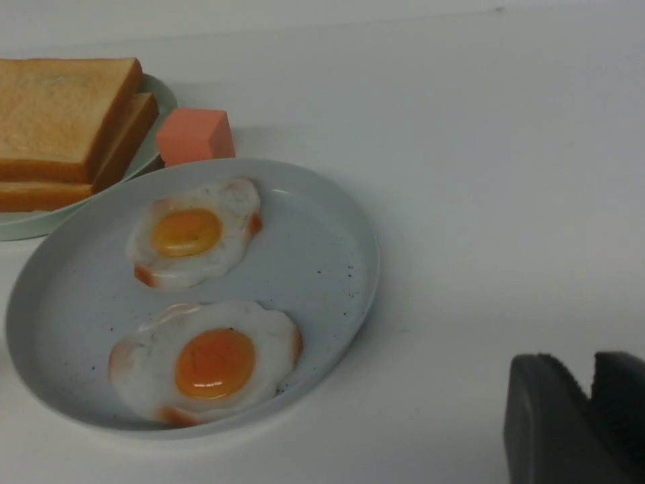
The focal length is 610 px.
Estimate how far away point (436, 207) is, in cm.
36.3
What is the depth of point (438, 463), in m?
0.25
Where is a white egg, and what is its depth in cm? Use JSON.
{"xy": [196, 229], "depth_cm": 34.2}
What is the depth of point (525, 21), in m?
0.53
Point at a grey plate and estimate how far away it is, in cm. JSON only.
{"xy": [306, 271], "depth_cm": 32.7}
